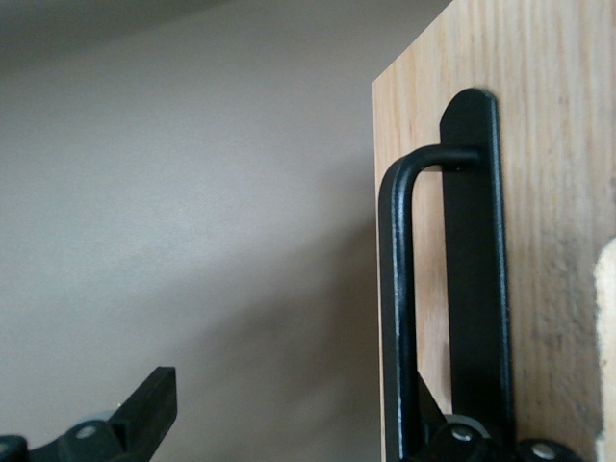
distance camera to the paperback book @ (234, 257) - No paperback book visible
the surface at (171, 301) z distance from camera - 34.4 cm
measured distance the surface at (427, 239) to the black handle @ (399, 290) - 5.7 cm
